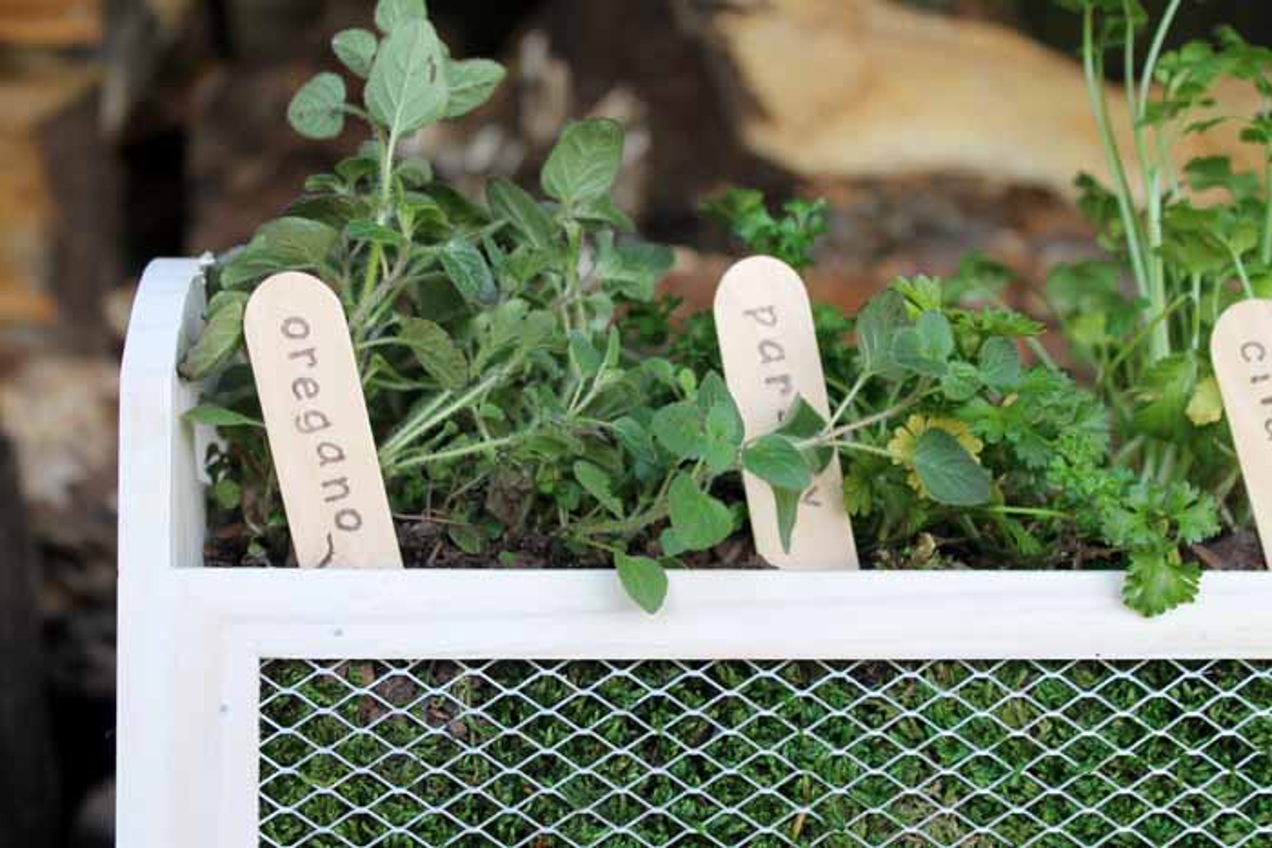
Prompt: Planning a pinch grasp: is the wooden plant marker seen at 767,398 narrower than the 3 cm finger gap? Yes or no?
Response: yes

Prompt: how long is the oregano leaf seen at 407,78
[centimetres] Reply in plain English.
Response: The actual length of the oregano leaf seen at 407,78 is close to 2.4 cm.

Prompt: Looking at the oregano leaf seen at 407,78, how wide is it, in centimetres? Reply in plain English.
Response: Edge to edge, the oregano leaf seen at 407,78 spans 1.5 cm.

Prompt: Give me the depth of the plant stem seen at 1113,146. [centimetres] Reply in plain English.
Response: Looking through the camera, the plant stem seen at 1113,146 is about 50.3 cm away.

Prompt: Could you tell me the width of the plant stem seen at 1113,146, in centimetres? Reply in plain English.
Response: The plant stem seen at 1113,146 is approximately 0.3 cm in width.

